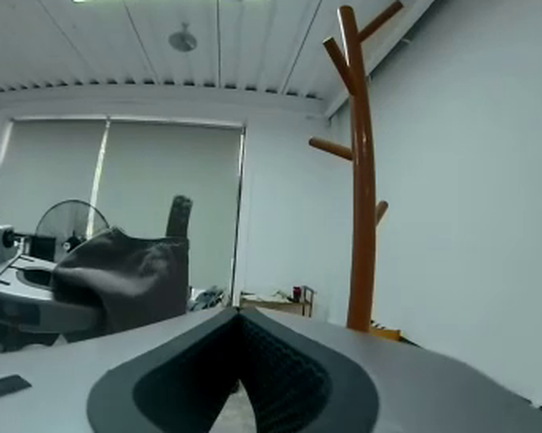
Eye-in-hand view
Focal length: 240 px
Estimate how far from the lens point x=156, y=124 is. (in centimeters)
254.3 centimeters
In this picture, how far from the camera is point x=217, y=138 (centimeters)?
265.7 centimeters
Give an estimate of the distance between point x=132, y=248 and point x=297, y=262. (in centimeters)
248.8 centimeters
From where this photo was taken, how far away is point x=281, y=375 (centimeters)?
8.0 centimeters
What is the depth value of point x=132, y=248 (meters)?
0.189 meters
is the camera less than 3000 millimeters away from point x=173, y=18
Yes
